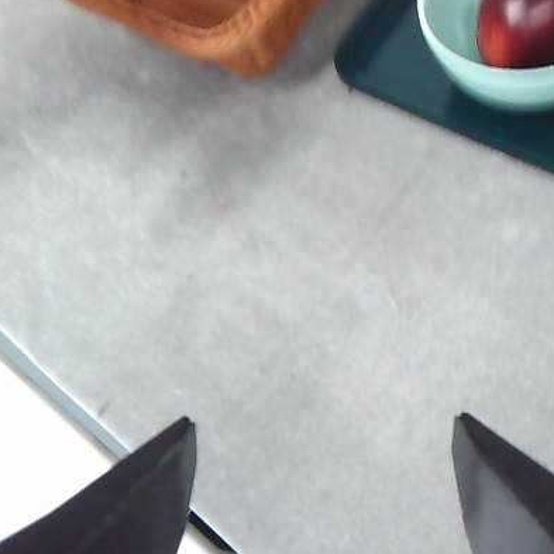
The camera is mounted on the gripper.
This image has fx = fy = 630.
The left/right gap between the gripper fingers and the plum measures 11 centimeters right.
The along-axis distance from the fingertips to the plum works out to 24 centimeters.
